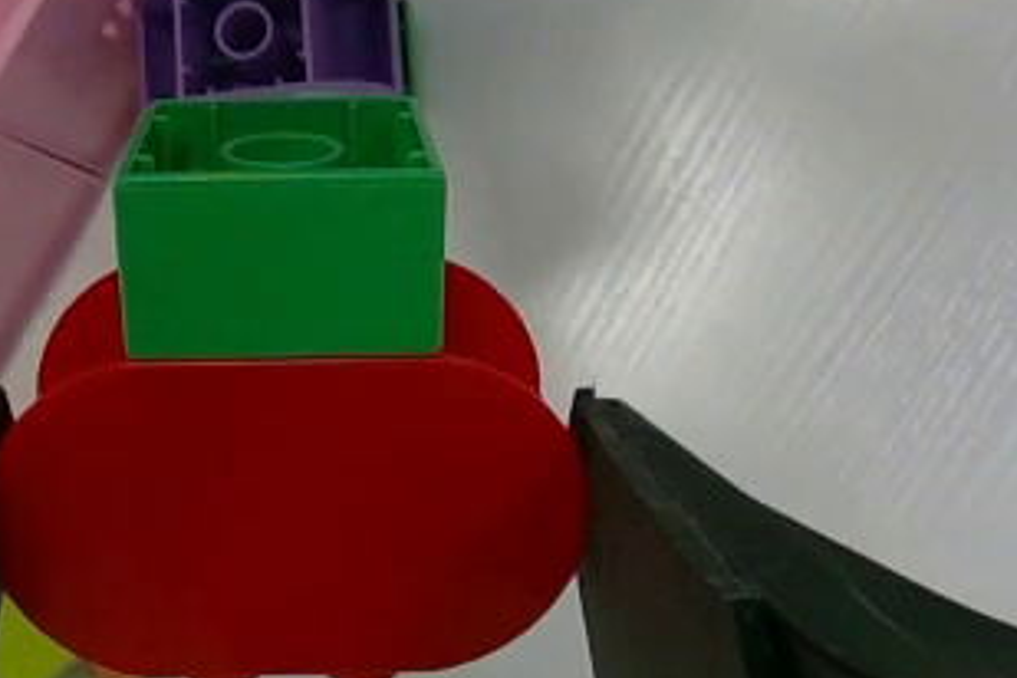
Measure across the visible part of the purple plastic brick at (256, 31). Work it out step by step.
Physical size ≈ 5.9 cm
Endpoints: (143, 44), (395, 17)
Size in the image = √((395 − 143)² + (44 − 17)²) = 253 px
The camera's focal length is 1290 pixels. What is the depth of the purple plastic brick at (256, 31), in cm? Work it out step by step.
Distance from the camera = focal length × physical size ÷ size in the image = 1290 × 5.9 ÷ 253 = 30.1 cm
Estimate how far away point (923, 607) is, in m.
0.086
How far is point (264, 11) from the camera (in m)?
0.290
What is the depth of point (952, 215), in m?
0.300
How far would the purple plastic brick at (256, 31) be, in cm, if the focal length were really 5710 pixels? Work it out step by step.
Distance from the camera = focal length × physical size ÷ size in the image = 5710 × 5.9 ÷ 253 = 133.2 cm
